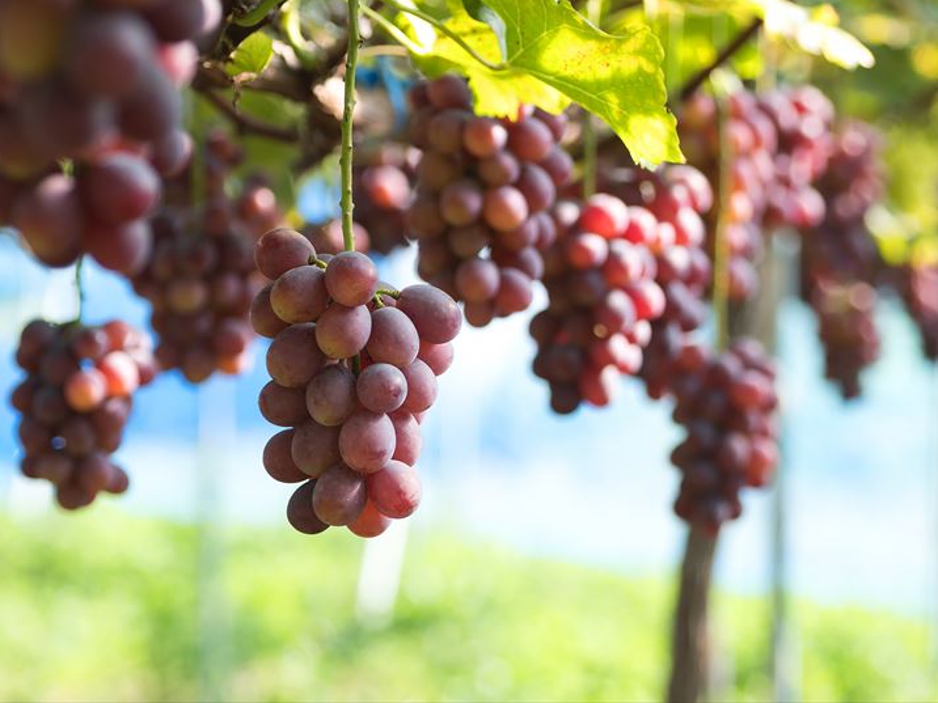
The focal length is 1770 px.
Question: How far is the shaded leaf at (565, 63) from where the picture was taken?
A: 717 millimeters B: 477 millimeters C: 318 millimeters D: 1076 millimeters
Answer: A

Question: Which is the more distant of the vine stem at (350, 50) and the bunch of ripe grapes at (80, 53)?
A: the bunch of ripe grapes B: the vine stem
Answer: B

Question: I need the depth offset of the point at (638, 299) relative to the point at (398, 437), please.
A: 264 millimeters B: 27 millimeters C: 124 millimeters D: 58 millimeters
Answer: A

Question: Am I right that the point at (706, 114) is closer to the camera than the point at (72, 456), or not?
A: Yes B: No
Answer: B

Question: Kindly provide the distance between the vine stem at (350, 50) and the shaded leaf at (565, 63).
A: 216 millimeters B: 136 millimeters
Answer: B

